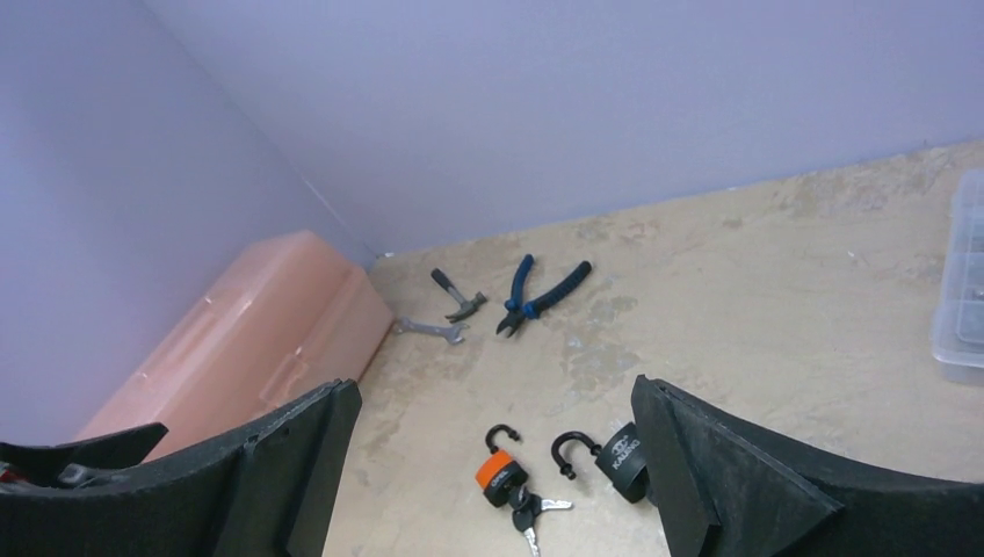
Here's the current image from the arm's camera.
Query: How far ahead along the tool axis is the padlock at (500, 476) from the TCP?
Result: 123 millimetres
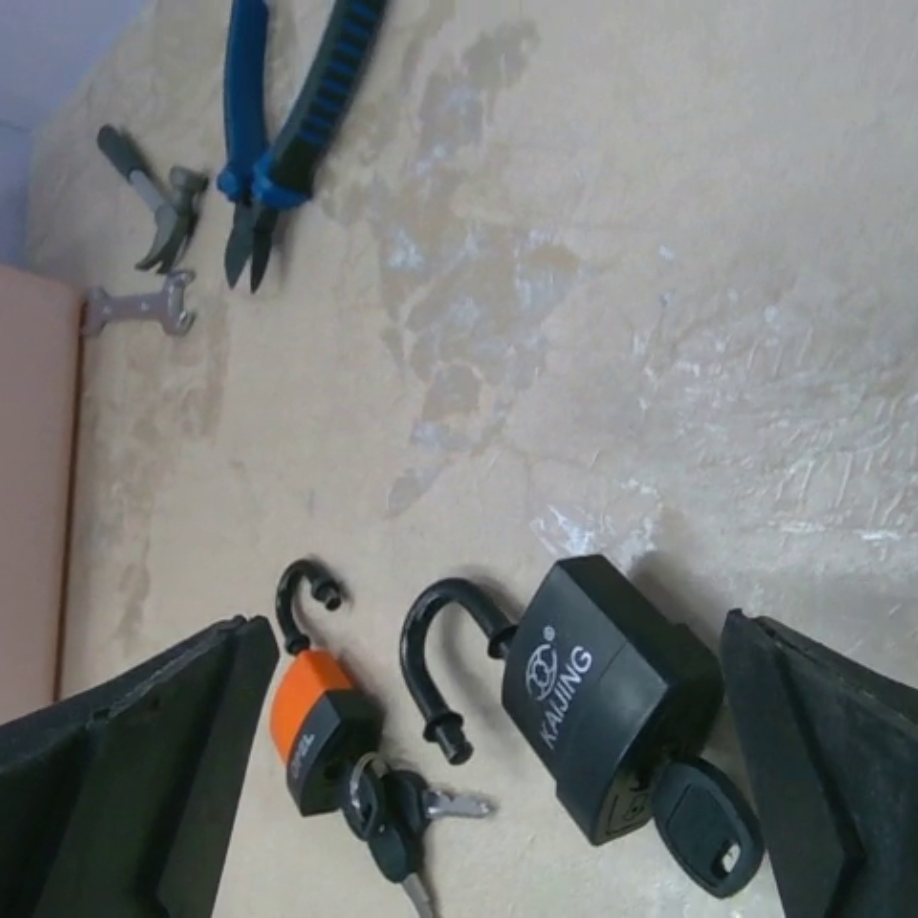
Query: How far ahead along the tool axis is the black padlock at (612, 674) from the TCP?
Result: 15 millimetres
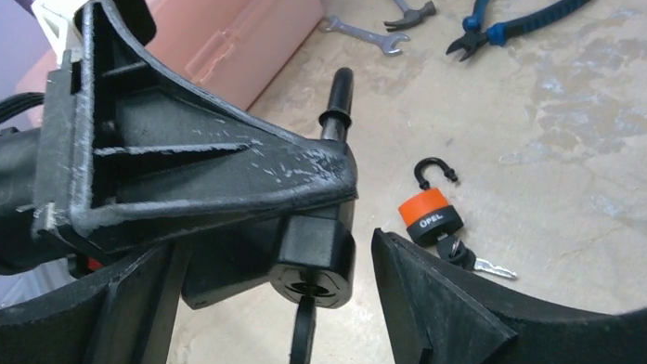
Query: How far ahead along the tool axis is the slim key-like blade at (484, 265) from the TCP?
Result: 81 millimetres
